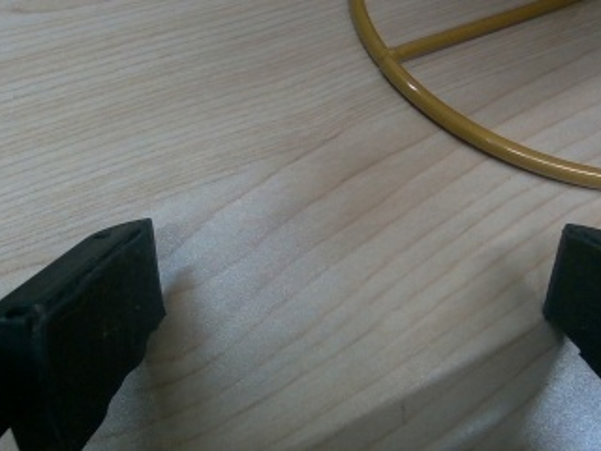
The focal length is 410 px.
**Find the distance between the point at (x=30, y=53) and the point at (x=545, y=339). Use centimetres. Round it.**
18

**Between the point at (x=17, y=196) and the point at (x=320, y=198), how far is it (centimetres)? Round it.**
8

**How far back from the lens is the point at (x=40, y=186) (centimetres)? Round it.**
12

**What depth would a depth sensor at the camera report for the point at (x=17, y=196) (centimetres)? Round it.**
12

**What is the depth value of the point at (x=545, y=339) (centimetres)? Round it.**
9

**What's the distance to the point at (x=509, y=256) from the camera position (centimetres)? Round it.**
10

